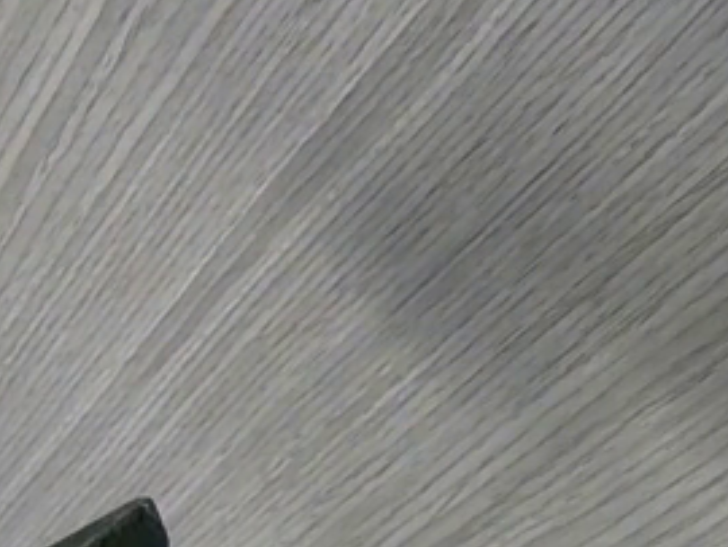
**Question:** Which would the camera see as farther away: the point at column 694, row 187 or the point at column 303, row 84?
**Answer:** the point at column 303, row 84

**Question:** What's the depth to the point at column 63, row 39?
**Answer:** Estimated at 21.5 centimeters.

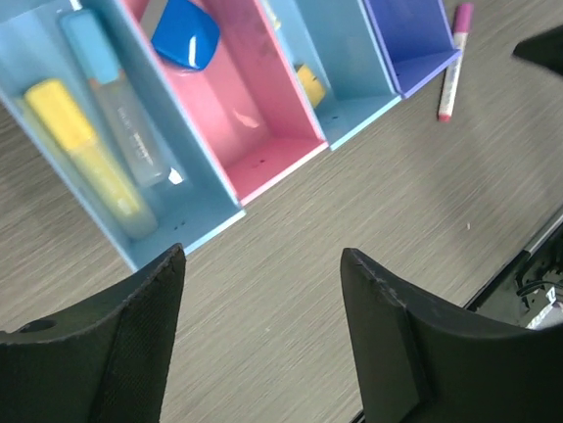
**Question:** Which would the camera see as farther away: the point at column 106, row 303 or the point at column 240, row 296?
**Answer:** the point at column 240, row 296

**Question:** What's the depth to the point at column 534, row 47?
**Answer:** Estimated at 32.7 centimeters.

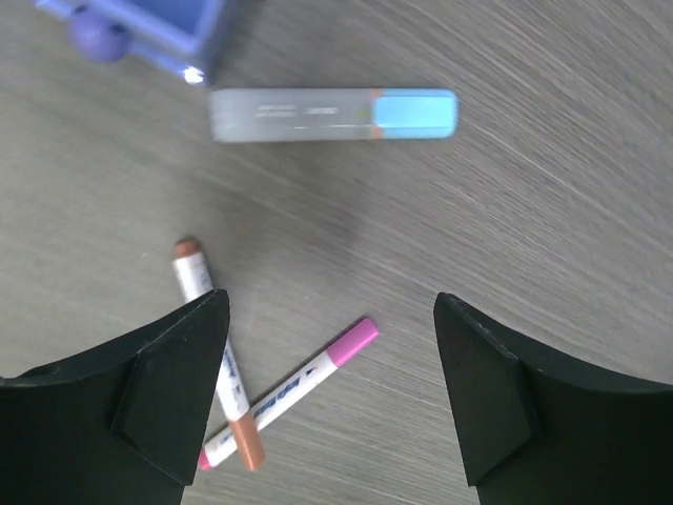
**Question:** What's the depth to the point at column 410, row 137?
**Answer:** Estimated at 20.2 centimeters.

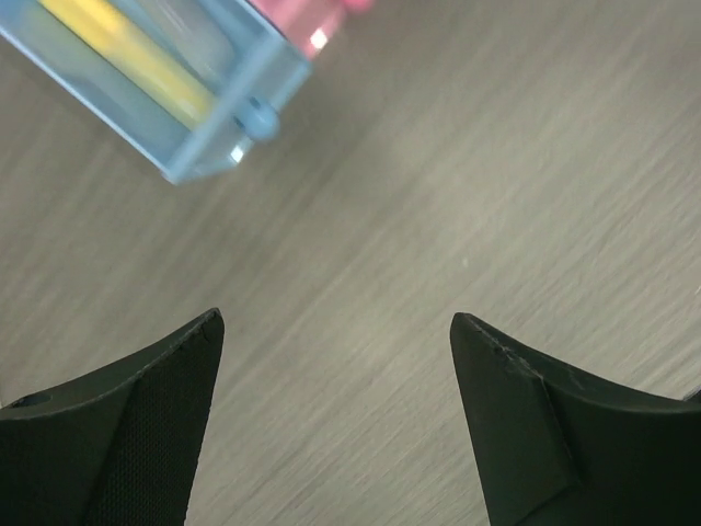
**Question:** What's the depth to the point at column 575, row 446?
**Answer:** Estimated at 7.3 centimeters.

